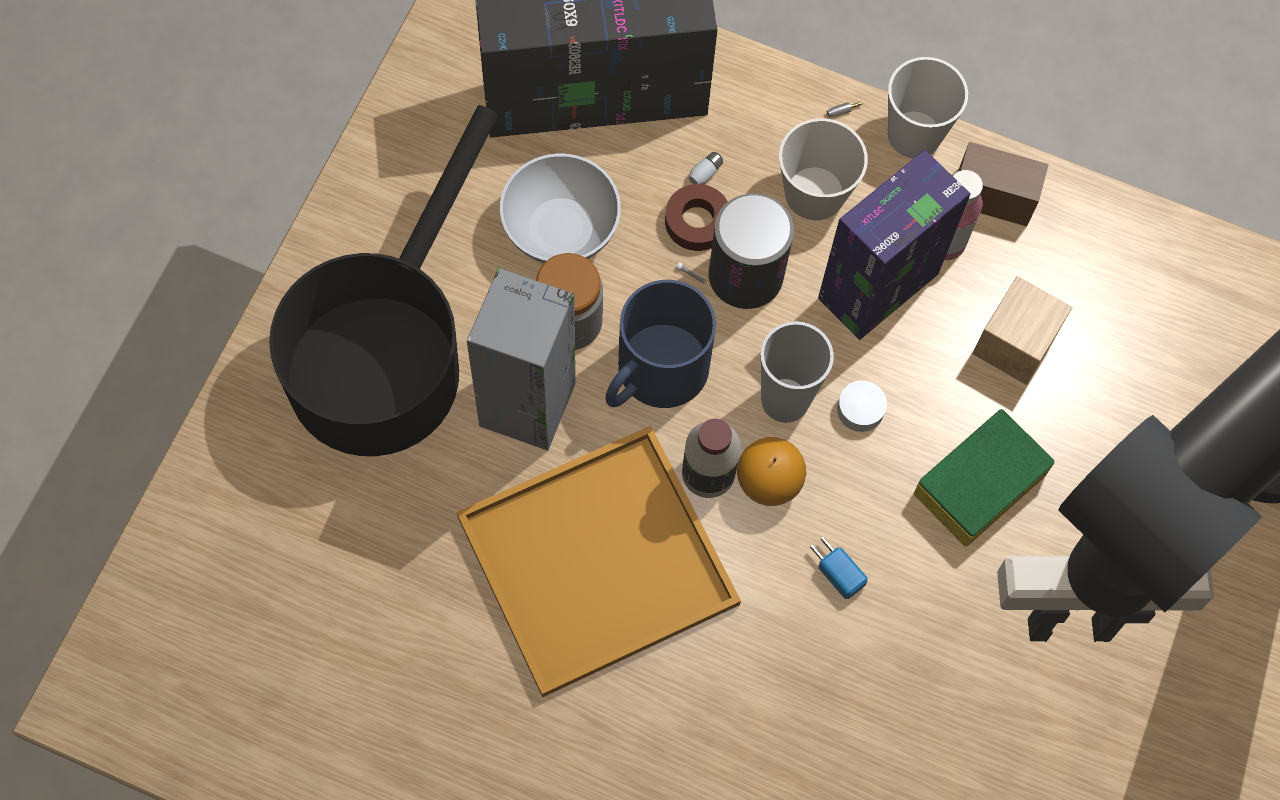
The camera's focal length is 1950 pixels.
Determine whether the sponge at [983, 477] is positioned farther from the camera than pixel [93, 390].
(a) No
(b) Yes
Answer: (a)
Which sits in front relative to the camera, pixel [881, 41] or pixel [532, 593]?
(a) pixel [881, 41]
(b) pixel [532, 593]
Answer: (b)
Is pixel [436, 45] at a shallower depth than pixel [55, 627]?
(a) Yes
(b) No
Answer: (a)
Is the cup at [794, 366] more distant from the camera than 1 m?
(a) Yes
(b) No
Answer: (a)
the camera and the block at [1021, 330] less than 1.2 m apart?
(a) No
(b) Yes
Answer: (a)
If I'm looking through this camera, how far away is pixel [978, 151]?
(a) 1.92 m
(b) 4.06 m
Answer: (a)
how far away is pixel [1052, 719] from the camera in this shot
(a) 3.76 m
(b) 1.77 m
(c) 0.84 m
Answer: (b)
